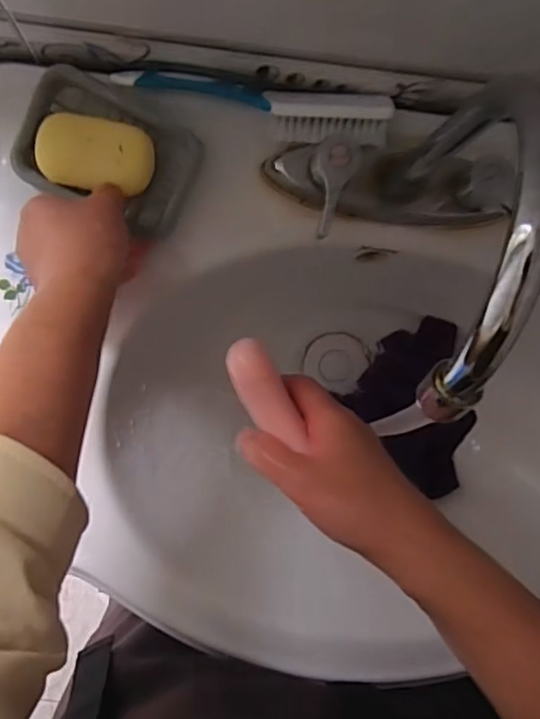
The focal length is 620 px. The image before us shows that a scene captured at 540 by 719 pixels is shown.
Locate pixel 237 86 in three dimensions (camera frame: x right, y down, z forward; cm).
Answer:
(-2.2, -18.1, 41.2)

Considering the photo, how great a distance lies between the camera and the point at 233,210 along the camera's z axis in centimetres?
45.1

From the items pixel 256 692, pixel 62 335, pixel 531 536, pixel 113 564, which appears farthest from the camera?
pixel 531 536

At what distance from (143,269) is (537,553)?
14.76 inches

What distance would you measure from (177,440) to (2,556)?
293 mm

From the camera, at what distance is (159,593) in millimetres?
440

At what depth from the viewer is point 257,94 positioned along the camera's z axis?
1.352 ft

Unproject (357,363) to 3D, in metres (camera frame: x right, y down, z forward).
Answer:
(0.079, 0.004, 0.577)

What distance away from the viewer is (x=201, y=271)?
46.4 centimetres

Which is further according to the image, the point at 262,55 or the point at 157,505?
the point at 157,505

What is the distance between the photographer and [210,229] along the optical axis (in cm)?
45.3

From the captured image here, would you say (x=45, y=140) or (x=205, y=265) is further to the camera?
(x=205, y=265)

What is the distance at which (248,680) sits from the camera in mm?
412

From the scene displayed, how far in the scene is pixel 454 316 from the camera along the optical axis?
54.9 cm

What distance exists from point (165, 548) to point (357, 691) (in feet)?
0.531

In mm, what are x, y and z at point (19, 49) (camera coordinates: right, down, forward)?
(-170, -210, 411)

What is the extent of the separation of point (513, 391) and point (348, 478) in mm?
260

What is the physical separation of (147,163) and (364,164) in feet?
0.483

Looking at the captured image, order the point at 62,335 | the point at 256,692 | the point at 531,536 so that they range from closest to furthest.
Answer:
1. the point at 62,335
2. the point at 256,692
3. the point at 531,536

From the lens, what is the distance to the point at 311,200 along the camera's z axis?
44.2 centimetres

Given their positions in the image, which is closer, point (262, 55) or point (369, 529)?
point (369, 529)

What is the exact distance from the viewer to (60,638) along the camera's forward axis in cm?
24.6

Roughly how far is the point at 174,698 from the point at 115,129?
1.223 feet
